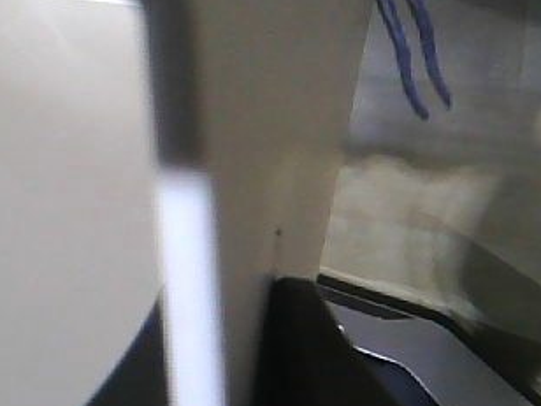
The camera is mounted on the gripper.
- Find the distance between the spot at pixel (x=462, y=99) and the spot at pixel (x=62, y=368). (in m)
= 0.598
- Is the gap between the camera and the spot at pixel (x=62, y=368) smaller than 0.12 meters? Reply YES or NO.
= NO.
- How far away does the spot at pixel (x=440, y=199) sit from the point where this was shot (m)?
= 0.854
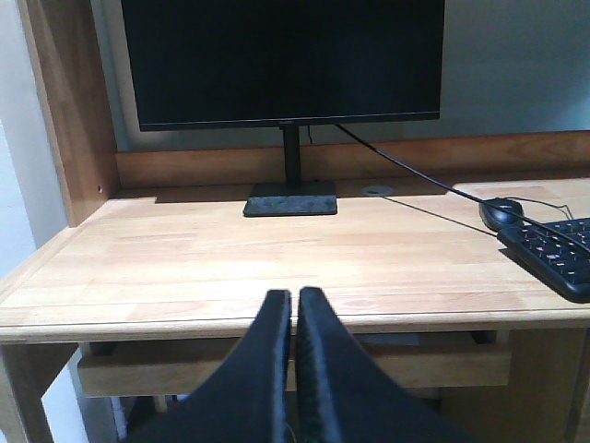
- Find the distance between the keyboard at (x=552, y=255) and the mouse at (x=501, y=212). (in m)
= 0.150
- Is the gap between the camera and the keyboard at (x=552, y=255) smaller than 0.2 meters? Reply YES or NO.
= NO.
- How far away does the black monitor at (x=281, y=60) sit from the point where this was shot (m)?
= 0.777
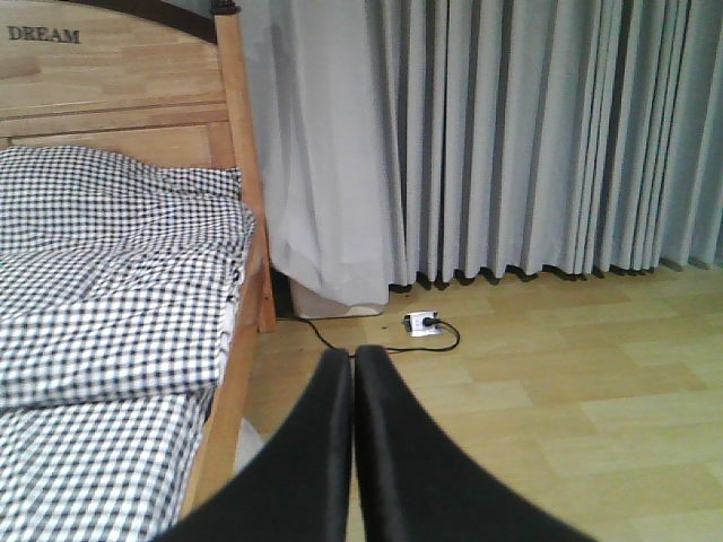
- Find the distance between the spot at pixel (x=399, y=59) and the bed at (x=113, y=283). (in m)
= 1.190
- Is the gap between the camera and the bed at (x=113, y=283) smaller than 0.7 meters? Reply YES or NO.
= NO.
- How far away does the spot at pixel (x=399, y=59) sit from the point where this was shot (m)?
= 1.807
